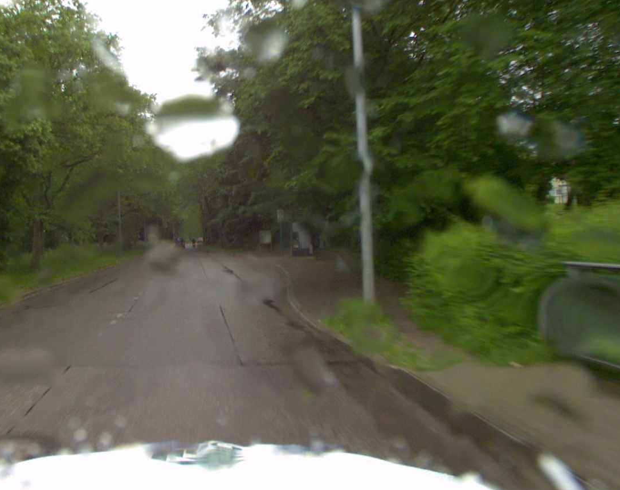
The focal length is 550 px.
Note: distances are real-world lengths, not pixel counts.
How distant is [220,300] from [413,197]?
5.36 metres

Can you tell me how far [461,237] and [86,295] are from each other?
36.9ft

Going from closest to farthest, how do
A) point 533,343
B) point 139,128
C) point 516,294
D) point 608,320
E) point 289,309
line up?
point 608,320 → point 533,343 → point 516,294 → point 289,309 → point 139,128

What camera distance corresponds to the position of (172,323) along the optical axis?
9986mm

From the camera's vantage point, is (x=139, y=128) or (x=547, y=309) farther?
(x=139, y=128)

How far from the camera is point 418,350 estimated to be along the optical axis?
7339mm

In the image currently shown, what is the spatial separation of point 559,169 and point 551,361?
262 inches

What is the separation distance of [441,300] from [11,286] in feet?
45.7

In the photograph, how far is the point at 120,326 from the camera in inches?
380

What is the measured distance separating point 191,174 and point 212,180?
1174 cm

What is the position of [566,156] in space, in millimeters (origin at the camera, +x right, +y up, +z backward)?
(4211, 1518, -10718)

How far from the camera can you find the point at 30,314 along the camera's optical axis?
38.0 ft

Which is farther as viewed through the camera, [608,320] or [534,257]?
[534,257]

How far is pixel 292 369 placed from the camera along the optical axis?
672cm

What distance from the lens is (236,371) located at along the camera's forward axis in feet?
21.2

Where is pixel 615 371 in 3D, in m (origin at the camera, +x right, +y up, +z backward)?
(2.47, -1.05, -5.39)

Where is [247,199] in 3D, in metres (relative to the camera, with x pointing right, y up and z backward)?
(-6.11, 4.06, -50.29)

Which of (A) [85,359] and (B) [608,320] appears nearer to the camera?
(B) [608,320]

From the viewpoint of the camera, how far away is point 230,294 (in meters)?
15.4

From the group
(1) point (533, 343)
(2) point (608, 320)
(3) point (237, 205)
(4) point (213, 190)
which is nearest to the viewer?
(2) point (608, 320)

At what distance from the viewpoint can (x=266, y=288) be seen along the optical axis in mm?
17689

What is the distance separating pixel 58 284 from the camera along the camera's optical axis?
18866 millimetres

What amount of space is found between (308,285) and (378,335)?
28.3 ft
